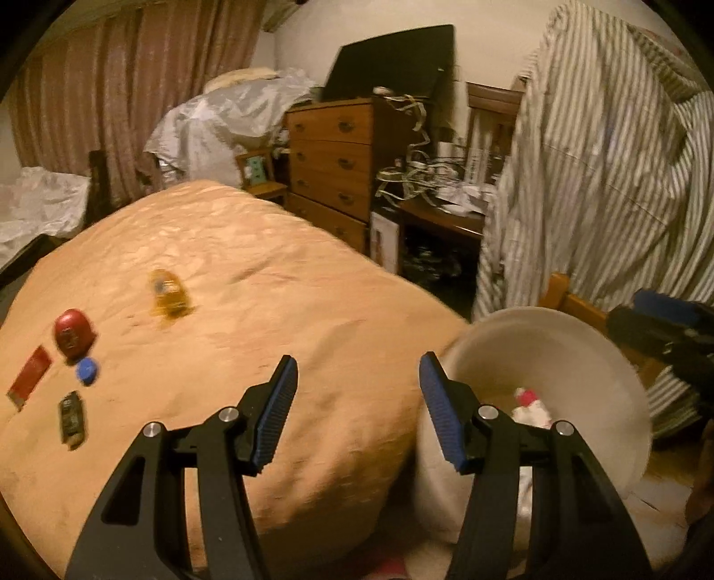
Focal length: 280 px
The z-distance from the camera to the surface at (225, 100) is 1390 mm.
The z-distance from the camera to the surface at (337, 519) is 185 mm.
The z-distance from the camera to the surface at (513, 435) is 62 mm.
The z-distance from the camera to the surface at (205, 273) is 391 mm.
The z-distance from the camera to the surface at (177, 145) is 1424 mm.
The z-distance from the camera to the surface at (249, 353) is 261 mm.
